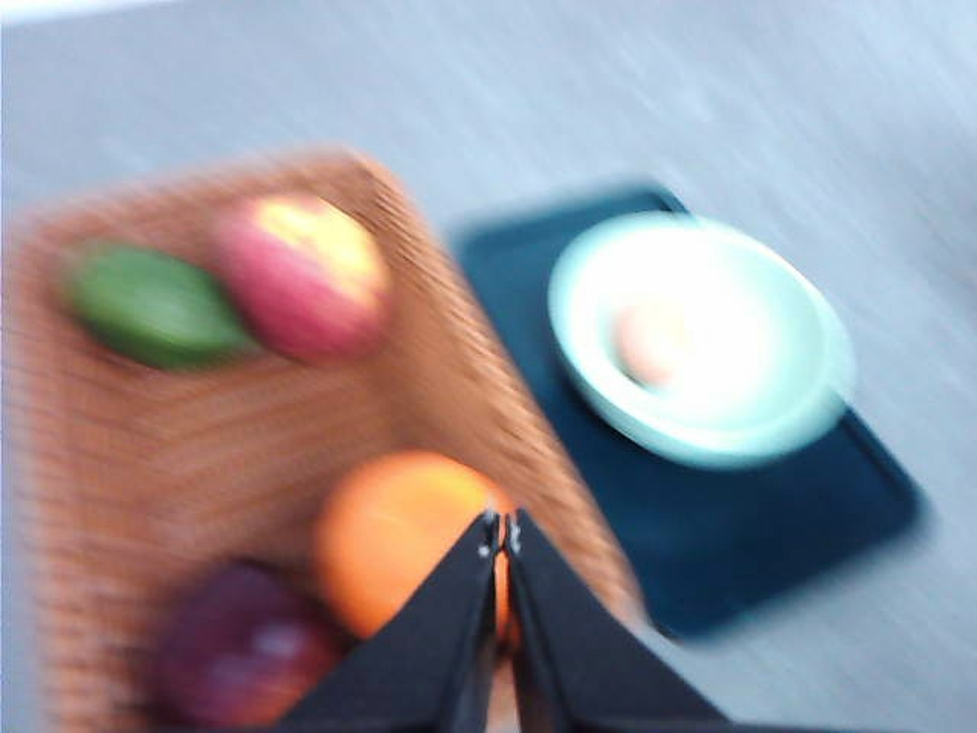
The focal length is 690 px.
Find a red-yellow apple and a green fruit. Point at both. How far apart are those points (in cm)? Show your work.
Red-yellow apple: at (306, 275), depth ≈ 31.9 cm
Green fruit: at (151, 306), depth ≈ 32.2 cm
Offset in the image plane ≈ 7.3 cm
Depth offset = 32.2 − 31.9 = 0.3 cm
Straight-line distance = √(offset in the image plane² + depth offset²) = √(7.3² + 0.3²) = 7.3 cm
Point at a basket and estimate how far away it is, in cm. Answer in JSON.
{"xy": [199, 457], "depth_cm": 33.4}
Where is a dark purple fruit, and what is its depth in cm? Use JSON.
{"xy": [245, 648], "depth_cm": 23.3}
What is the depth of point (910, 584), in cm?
34.0
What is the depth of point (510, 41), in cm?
59.3
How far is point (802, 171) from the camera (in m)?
0.52
